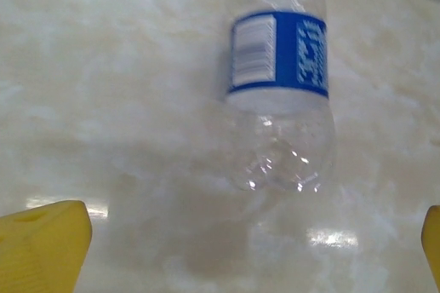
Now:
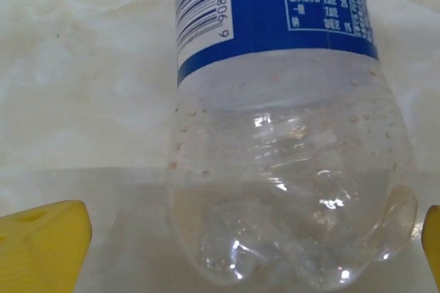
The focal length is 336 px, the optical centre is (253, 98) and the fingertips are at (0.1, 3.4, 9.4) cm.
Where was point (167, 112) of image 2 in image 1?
[199, 104]
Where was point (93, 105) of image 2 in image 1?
[151, 91]
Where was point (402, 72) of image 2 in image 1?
[336, 104]
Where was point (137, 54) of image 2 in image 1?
[184, 65]
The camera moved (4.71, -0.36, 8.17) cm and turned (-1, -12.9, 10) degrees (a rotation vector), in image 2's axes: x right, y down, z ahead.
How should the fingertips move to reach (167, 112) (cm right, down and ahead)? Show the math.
Same point in image 1: (199, 104)
Lens distortion: small
Without the rotation = (199, 104) rotated by (1, 12.9, -10) degrees = (276, 101)
Shift in x = 276 - 167 = 109 px
Pixels from centre = 276 - 253 = 23 px
Depth = (focal length * move right - pixels from centre * move ahead) / shift = (336 * 4.71 - 23 * 8.17) / 109 = (1582.56 - 187.91) / 109 = 1394.65 / 109 = 12.8 cm
Right of the camera = (x - centre x) * depth / focal length = (167 - 253) * 12.8 / 336 = -3.3 cm
Down from the camera = (y - centre y) * depth / focal length = (112 - 98) * 12.8 / 336 = 0.5 cm
Offset = (right, down, depth) - fingertips = (-3.3, 0.5, 12.8) - (0.1, 3.4, 9.4) = (-3.4, -2.9, 3.4) cm
Would closing now pinch that exact spot? no
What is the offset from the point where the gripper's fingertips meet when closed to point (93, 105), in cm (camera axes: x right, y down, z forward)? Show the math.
Same point in image 1: (151, 91)
Lens distortion: small
Without the rotation = (151, 91) rotated by (1, 12.9, -10) degrees = (229, 96)
Shift in x = 229 - 93 = 136 px
Pixels from centre = 229 - 253 = -24 px
Depth = (focal length * move right - pixels from centre * move ahead) / shift = (336 * 4.71 - (-24) * 8.17) / 136 = (1582.56 - (-196.08)) / 136 = 1778.64 / 136 = 13.1 cm
Right of the camera = (x - centre x) * depth / focal length = (93 - 253) * 13.1 / 336 = -6.2 cm
Down from the camera = (y - centre y) * depth / focal length = (105 - 98) * 13.1 / 336 = 0.3 cm
Offset = (right, down, depth) - fingertips = (-6.2, 0.3, 13.1) - (0.1, 3.4, 9.4) = (-6.3, -3.1, 3.7) cm
Would closing now pinch that exact spot? no
